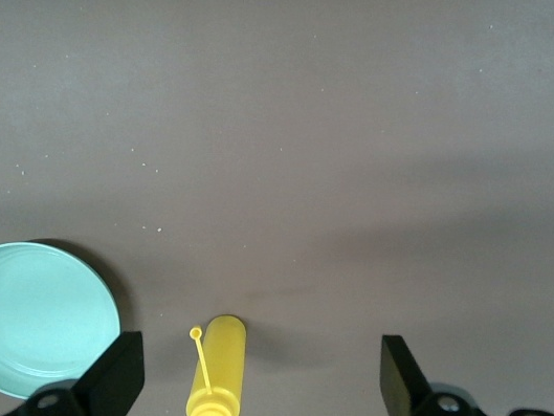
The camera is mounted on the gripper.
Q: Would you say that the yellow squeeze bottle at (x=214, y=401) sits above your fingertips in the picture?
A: no
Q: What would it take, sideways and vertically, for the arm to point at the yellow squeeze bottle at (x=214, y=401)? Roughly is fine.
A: left: 6 cm, down: 14 cm
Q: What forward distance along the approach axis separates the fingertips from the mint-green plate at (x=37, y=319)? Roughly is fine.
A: around 31 cm
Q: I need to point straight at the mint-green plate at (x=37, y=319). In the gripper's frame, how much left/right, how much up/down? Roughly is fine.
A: left: 29 cm, down: 13 cm
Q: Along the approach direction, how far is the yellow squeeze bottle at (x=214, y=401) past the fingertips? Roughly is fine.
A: around 17 cm
